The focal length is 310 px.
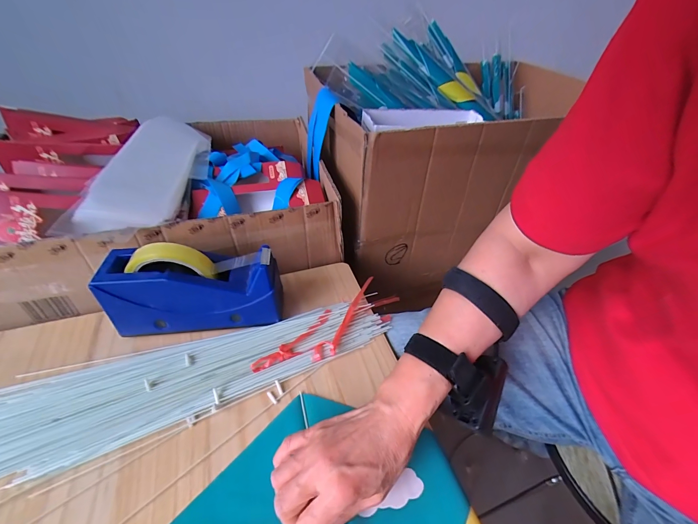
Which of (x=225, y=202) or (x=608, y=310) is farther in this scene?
(x=225, y=202)

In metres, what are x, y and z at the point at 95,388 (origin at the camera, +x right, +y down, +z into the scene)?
(-0.284, 0.142, 0.348)

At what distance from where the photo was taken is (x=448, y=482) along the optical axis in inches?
11.76

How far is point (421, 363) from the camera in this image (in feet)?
0.917

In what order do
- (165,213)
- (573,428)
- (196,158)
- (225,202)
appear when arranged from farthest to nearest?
(196,158), (225,202), (165,213), (573,428)

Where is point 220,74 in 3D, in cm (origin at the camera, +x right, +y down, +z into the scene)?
(-25.9, -37.8, 62.9)

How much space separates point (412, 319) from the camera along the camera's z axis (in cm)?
43.4

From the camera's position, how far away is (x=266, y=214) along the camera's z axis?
0.447 metres

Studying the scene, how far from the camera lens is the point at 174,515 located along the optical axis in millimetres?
273

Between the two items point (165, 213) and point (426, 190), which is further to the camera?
point (426, 190)

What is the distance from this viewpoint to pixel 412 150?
1.528 ft

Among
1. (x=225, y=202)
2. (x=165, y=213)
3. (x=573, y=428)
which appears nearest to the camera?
(x=573, y=428)

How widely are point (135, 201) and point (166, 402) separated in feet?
0.901

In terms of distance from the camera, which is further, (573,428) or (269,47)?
(269,47)

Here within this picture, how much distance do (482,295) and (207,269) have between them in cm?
30.6

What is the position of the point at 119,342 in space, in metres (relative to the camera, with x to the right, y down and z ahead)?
(-0.300, 0.105, 0.408)

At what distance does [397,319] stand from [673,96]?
1.112 feet

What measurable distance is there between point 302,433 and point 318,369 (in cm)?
9.9

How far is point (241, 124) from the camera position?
723mm

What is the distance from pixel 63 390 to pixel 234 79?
0.617 m

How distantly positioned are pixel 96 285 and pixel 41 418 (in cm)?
14.3

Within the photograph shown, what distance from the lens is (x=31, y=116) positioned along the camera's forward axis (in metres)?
0.569

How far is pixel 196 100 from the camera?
70.2cm
